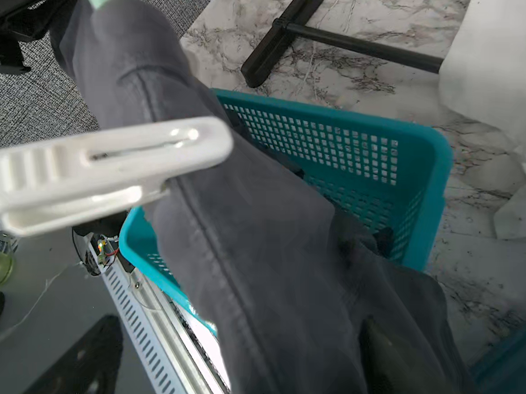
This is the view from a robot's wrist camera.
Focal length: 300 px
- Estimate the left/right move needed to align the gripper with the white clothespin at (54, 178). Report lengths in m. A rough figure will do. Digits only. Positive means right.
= -0.04
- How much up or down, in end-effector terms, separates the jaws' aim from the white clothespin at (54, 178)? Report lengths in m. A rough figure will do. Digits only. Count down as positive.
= -0.06
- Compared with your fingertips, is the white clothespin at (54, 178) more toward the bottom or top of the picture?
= top
